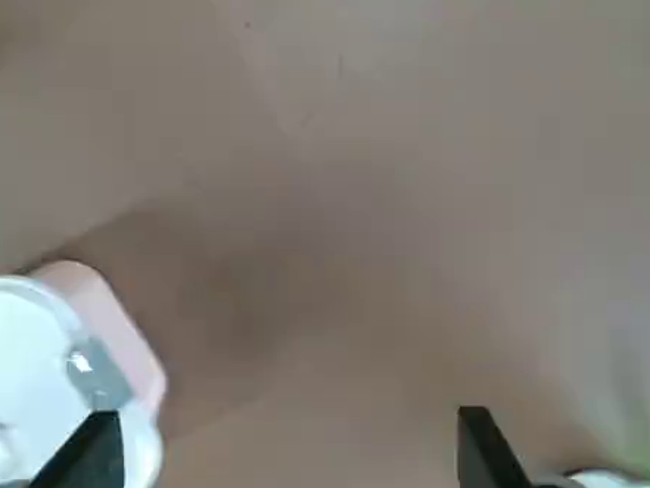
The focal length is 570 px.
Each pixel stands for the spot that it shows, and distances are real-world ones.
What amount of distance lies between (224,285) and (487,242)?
28.9 cm

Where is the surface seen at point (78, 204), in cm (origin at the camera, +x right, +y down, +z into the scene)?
(-26.1, -4.3, 60.2)

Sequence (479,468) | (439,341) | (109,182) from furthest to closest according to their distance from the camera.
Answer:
1. (439,341)
2. (109,182)
3. (479,468)

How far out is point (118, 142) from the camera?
58.4 cm

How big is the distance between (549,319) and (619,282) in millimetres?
87

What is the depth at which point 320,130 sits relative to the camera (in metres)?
0.583

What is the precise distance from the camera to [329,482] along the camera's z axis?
70.1cm

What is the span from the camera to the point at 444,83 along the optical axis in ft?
1.871

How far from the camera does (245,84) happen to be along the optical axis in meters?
0.569

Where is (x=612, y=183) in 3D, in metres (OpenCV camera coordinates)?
(0.306, -0.065, 0.601)

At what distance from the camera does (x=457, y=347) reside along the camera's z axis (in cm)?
65.2

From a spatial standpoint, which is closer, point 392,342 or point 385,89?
point 385,89

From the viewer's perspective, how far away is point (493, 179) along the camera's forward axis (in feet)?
1.963

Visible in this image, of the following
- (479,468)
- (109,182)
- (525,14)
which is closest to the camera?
(479,468)

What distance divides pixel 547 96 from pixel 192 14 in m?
0.368

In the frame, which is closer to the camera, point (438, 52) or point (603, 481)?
point (438, 52)

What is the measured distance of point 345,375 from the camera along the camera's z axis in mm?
661

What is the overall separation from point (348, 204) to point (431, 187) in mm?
89

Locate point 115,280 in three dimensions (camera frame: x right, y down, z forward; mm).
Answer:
(-229, 40, 626)

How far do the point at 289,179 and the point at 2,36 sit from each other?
1.048 ft

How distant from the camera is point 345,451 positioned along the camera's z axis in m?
0.689

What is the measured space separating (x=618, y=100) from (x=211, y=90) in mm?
417

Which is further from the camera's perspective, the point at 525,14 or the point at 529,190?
the point at 529,190
